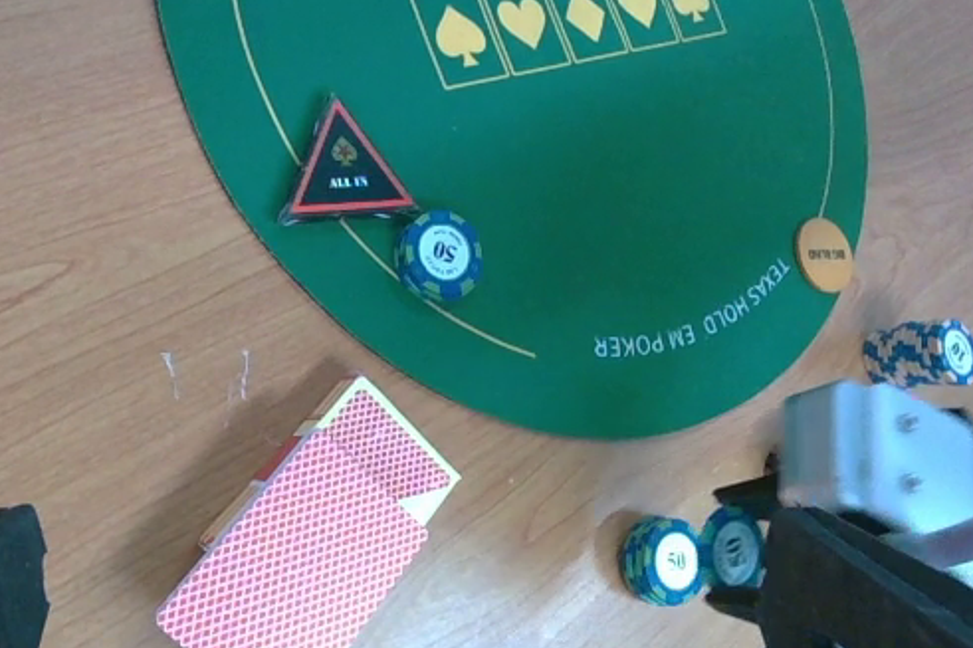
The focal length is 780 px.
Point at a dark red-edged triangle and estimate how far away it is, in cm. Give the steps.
Pixel: (345, 179)
Edge pixels: (337, 99), (348, 215)
Apparent size = √((348 − 337)² + (215 − 99)²) = 117 px
Actual size ≈ 5.5 cm
Depth = focal length × actual size / apparent size = 780 × 5.5 / 117 = 36.7 cm
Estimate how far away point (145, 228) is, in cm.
32.3
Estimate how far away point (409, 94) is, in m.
0.389
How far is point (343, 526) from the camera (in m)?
0.301
